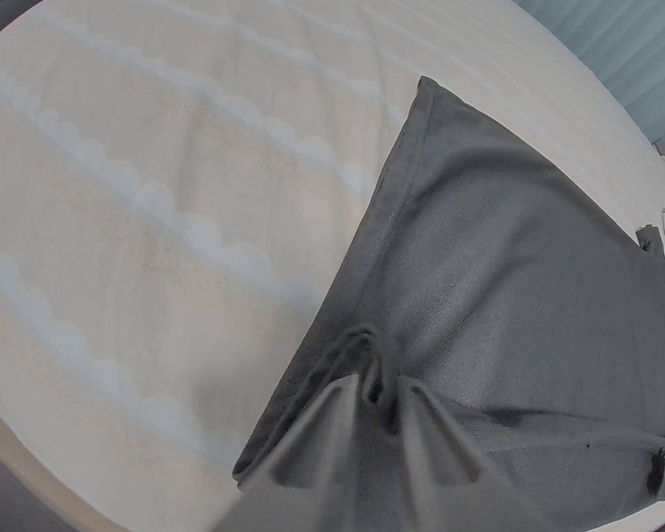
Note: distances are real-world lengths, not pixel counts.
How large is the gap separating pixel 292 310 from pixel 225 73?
0.162m

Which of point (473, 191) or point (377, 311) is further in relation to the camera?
point (473, 191)

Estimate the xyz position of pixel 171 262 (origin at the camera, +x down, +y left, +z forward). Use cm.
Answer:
(0.0, 7.4, 12.0)

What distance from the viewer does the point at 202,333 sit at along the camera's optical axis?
0.381 ft

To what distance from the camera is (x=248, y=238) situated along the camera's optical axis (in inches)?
5.25

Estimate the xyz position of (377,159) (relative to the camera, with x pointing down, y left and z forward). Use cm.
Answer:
(-6.9, -2.8, 16.7)

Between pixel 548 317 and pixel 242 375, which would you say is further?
pixel 548 317

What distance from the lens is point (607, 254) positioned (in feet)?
0.695

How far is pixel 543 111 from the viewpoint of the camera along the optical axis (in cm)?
27.5

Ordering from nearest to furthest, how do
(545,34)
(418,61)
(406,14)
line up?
(418,61) → (406,14) → (545,34)

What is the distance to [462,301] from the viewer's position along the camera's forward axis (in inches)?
5.80

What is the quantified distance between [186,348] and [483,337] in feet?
0.503

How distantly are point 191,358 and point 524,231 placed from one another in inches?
9.09

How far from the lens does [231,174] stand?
0.139 m

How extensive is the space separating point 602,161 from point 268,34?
0.513 meters

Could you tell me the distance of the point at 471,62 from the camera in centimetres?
25.6

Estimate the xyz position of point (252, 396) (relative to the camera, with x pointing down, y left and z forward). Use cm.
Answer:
(5.7, 3.6, 11.4)

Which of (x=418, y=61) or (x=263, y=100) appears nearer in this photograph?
(x=263, y=100)

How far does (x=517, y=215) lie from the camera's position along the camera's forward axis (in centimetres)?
18.4

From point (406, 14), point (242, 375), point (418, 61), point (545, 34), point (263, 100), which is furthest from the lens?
point (545, 34)

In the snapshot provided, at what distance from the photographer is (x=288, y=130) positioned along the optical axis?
0.157m

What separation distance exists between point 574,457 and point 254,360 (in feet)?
0.728

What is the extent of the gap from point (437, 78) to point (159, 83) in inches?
9.37
